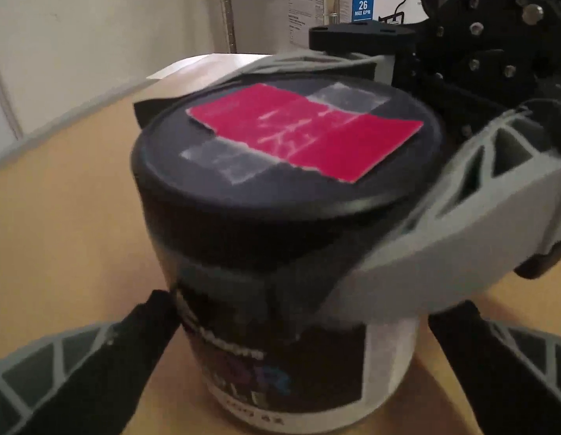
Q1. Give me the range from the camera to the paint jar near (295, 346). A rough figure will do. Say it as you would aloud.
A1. eight centimetres

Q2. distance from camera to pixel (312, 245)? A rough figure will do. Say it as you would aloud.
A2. six centimetres

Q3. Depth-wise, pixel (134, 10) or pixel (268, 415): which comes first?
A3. pixel (268, 415)

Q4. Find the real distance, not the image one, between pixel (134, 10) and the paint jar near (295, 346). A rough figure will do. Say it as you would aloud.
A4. ninety-seven centimetres

